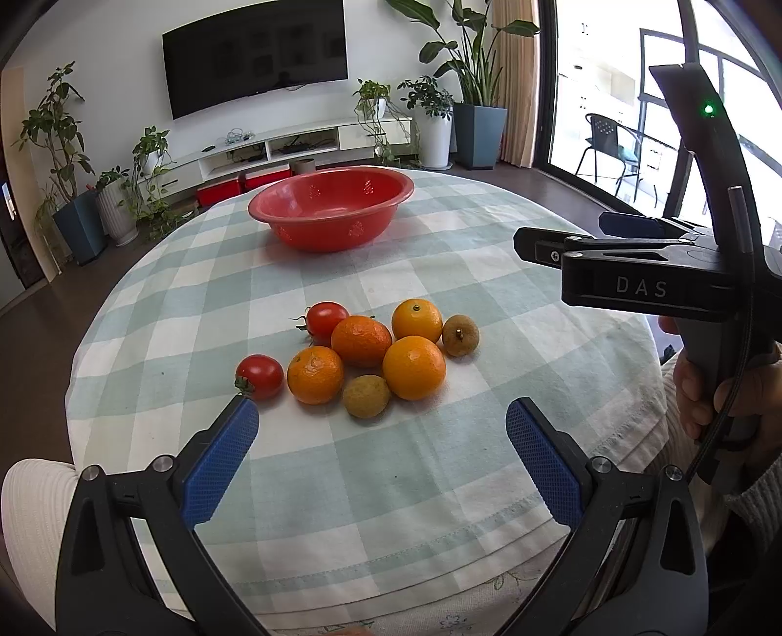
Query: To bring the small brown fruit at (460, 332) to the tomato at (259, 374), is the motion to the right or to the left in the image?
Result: left
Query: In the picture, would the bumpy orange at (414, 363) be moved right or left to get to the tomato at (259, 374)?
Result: left
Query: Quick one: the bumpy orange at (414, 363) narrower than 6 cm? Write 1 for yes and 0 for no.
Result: 1
